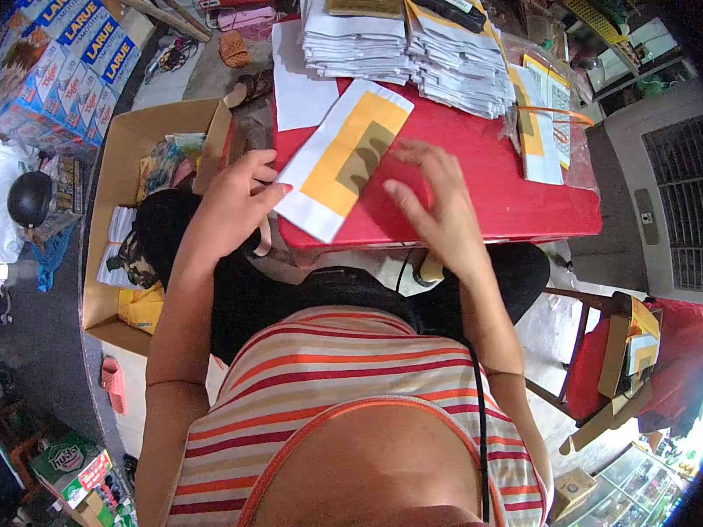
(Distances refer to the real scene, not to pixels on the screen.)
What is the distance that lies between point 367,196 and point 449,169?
11.6cm

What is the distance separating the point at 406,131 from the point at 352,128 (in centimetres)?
7.6

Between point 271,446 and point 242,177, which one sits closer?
point 271,446

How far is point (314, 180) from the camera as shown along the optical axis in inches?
12.04

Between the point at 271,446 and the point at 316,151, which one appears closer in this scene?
the point at 271,446

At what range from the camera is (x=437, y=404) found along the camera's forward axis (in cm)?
18.4

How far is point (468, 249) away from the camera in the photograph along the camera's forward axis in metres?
0.25

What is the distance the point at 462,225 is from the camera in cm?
24.2

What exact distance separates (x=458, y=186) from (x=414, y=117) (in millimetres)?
161

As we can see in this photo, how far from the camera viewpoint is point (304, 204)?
30.0 centimetres

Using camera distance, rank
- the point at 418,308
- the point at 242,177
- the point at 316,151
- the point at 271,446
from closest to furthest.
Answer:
the point at 271,446 → the point at 242,177 → the point at 316,151 → the point at 418,308

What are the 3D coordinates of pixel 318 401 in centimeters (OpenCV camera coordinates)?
(-2.2, 9.7, 17.2)

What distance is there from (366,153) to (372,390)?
0.27 m

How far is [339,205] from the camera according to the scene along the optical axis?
314 millimetres

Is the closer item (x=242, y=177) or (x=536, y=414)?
(x=242, y=177)

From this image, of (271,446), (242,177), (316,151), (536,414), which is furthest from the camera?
(536,414)

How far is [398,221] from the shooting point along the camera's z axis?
0.33 meters

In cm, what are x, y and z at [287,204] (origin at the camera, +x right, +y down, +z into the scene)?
(-7.1, -6.6, 29.3)

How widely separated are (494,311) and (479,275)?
0.06 m

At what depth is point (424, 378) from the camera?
202mm

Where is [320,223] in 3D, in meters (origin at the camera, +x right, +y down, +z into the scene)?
(-0.036, -0.046, 0.308)

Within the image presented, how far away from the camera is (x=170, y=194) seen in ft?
2.46

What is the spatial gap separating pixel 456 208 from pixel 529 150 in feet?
0.85
